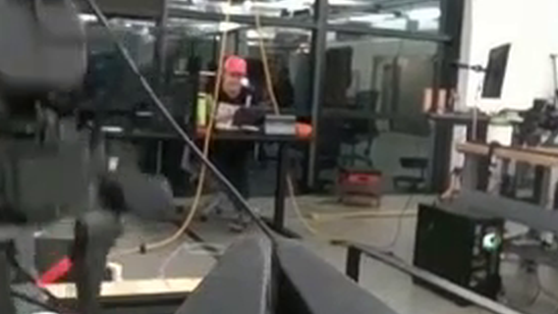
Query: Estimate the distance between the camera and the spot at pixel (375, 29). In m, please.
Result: It's roughly 3.69 m from the lens.
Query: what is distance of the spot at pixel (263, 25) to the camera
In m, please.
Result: The camera is 3.49 m from the spot at pixel (263, 25).
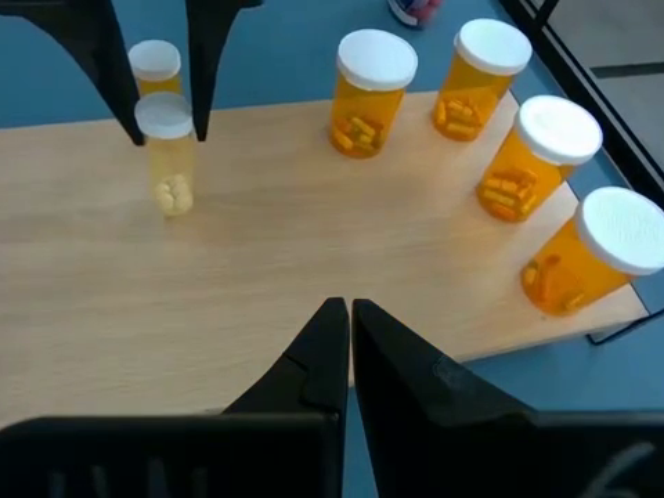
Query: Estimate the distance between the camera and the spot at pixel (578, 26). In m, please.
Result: It's roughly 2.16 m from the lens.
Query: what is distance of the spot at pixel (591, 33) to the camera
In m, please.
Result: The camera is 2.14 m from the spot at pixel (591, 33).
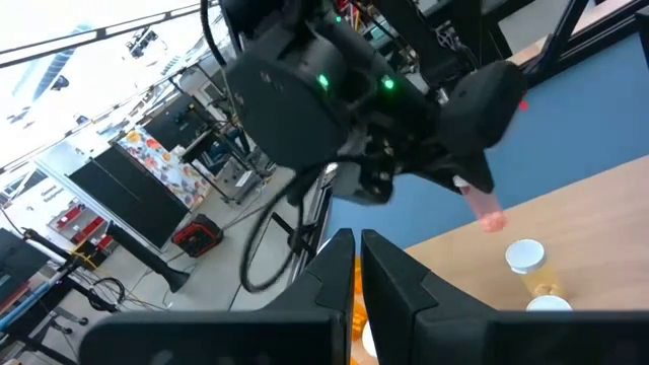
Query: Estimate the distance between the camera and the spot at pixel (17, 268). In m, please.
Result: It's roughly 2.31 m from the lens.
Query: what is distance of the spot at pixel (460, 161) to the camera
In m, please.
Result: The camera is 0.27 m from the spot at pixel (460, 161).
